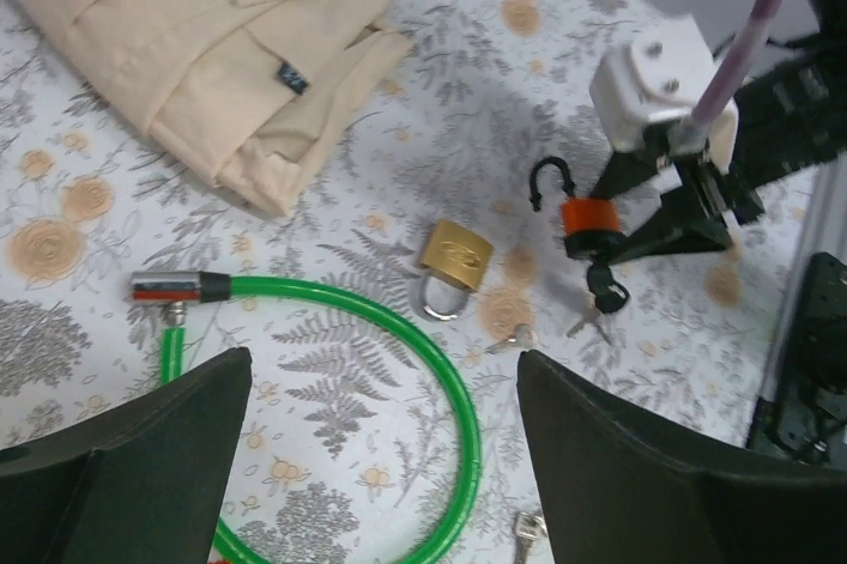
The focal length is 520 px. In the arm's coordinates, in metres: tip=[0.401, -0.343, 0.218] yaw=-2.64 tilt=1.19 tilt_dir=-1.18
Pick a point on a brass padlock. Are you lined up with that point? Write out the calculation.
Brass padlock: pixel (458, 250)
Going straight down, the gripper lands at: (303, 411)
Gap right in the picture ≈ 0.103 m
Gap up in the picture ≈ 0.116 m
Picture right, in the arm's axes = (cos(yaw), sin(yaw)) = (cos(-2.64), sin(-2.64)) = (-0.877, -0.481)
Picture up, in the arm's axes = (-sin(yaw), cos(yaw)) = (0.481, -0.877)
Move = gap right × picture right + gap up × picture up = 0.103 × (-0.877, -0.481) + 0.116 × (0.481, -0.877) = (-0.035, -0.151) m
New position = tip + move = (0.401, -0.343) + (-0.035, -0.151) = (0.366, -0.494) m
Distance to move = √((-0.035)² + (-0.151)²) = 0.155 m
Lined up (within 0.02 m)? 0.155 ≥ 0.02, so no
